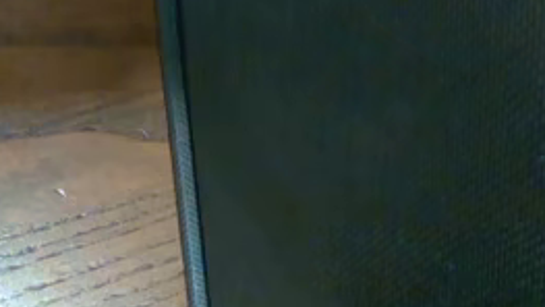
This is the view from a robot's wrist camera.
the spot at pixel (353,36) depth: 7.8 cm
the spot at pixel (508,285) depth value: 6.9 cm
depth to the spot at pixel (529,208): 6.5 cm
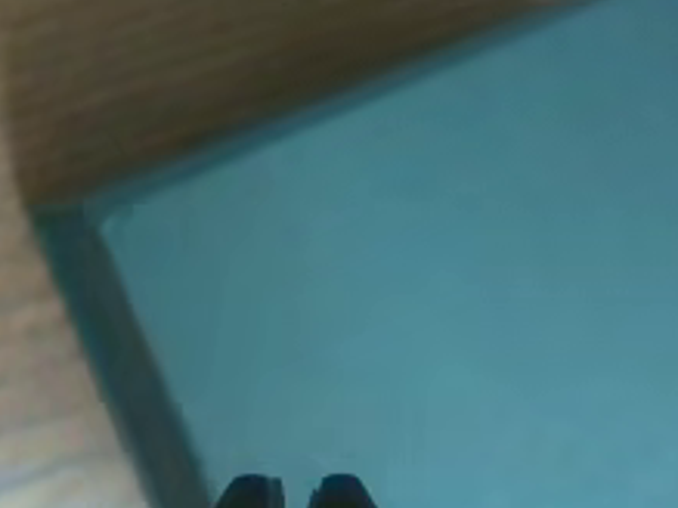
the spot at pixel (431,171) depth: 24.3 cm
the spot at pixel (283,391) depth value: 22.6 cm
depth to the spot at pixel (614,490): 26.9 cm
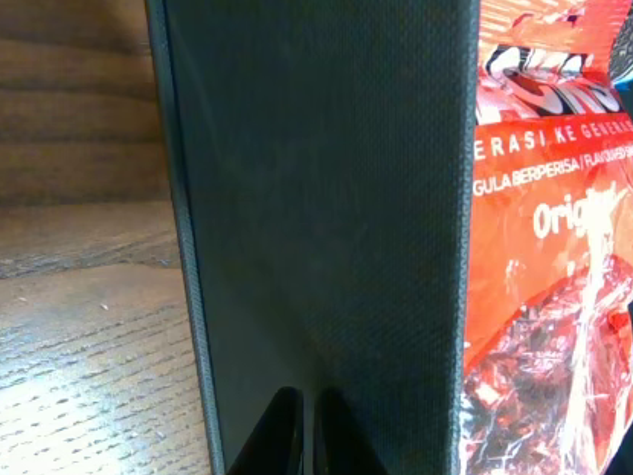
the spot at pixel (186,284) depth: 12.7 cm
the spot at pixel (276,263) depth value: 9.5 cm
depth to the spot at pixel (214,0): 9.0 cm
